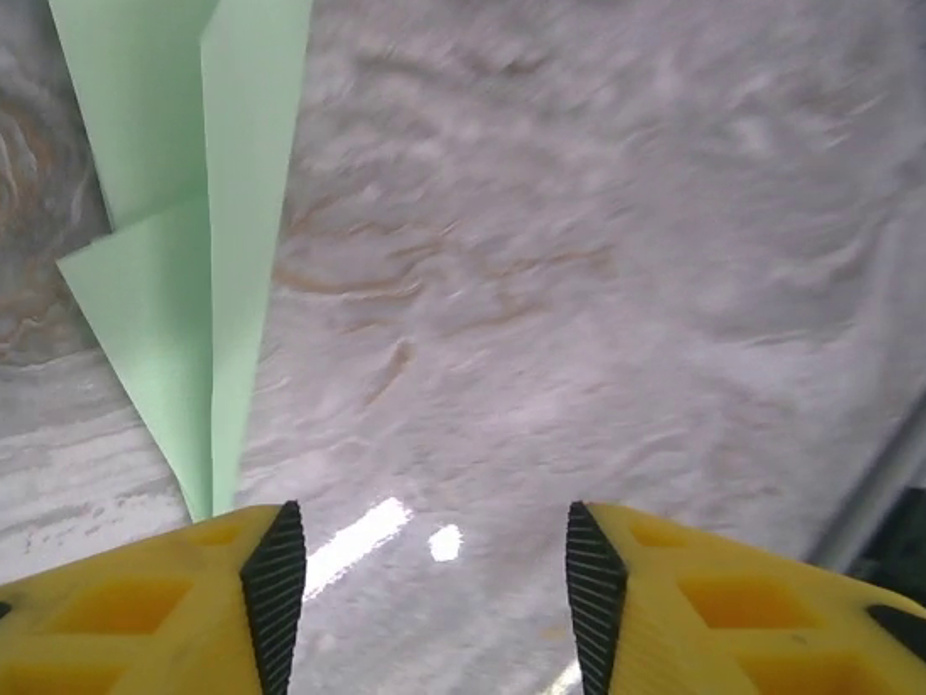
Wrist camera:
**Question:** What forward advance puts the fingertips level with the plane at (147, 87)? Tell me briefly.
**Answer:** 0.109 metres forward.

**Question:** Self-check: in my camera frame, up or down to aim at the plane at (147, 87)? Tell me briefly.
**Answer:** Shift up, then it points at the plane at (147, 87).

**Question:** How far do the fingertips need to slide left or right to match up with the plane at (147, 87)? Tell me briefly.
**Answer:** Should be 0.075 metres left.

